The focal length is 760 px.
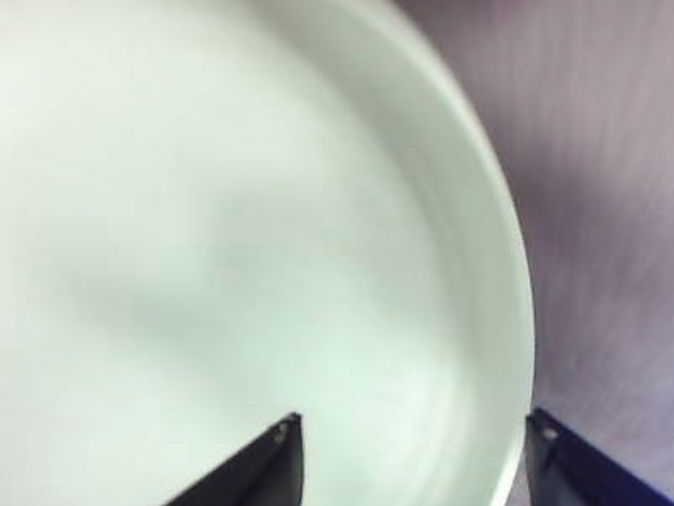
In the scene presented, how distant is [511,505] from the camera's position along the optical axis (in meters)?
0.105

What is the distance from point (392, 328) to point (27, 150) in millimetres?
110

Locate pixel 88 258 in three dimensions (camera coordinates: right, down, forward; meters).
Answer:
(-0.067, 0.002, 0.215)

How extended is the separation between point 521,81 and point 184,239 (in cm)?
9.7

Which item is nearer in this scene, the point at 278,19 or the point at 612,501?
the point at 612,501

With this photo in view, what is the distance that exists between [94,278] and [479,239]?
0.106 metres

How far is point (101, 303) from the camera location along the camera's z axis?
0.702 feet

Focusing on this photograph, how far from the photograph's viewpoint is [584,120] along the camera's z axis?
0.186 m

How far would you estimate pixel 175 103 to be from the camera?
0.205 metres

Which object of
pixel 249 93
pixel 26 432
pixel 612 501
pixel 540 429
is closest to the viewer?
pixel 612 501

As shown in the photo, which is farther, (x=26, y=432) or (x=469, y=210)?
(x=26, y=432)

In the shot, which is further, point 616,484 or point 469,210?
point 469,210

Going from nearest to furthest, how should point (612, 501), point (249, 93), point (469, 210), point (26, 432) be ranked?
point (612, 501)
point (469, 210)
point (249, 93)
point (26, 432)

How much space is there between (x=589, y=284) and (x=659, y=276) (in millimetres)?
17

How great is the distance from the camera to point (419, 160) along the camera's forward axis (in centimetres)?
18.2

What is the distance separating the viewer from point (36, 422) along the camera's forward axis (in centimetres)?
21.9

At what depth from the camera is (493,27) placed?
191mm

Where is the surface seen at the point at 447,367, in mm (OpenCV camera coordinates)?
(27, 28, 186)

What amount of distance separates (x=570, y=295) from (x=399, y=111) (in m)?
0.062

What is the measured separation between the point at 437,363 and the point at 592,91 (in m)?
0.078

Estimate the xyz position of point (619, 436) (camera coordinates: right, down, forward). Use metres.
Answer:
(0.071, 0.046, 0.184)

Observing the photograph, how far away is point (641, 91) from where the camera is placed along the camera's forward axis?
0.597 feet

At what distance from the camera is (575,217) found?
186 millimetres
